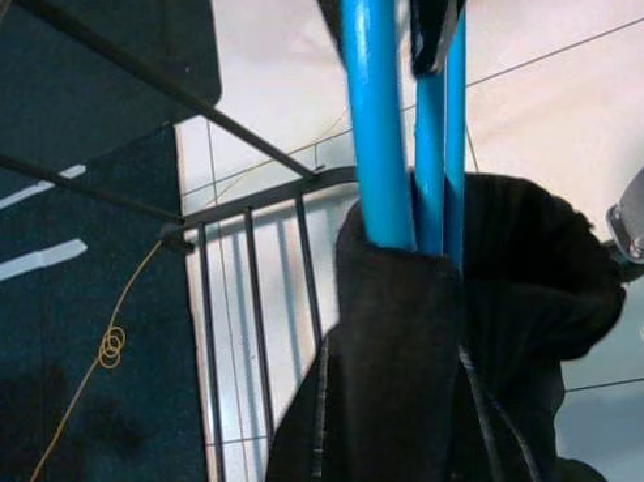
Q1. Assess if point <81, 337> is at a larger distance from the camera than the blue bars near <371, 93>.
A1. yes

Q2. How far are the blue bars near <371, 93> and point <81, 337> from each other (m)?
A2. 1.364 metres

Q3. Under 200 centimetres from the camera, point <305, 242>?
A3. yes

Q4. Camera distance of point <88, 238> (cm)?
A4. 136.4 centimetres

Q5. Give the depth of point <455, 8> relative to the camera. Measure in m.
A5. 0.074 metres

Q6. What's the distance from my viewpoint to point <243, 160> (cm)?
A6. 115.7 centimetres

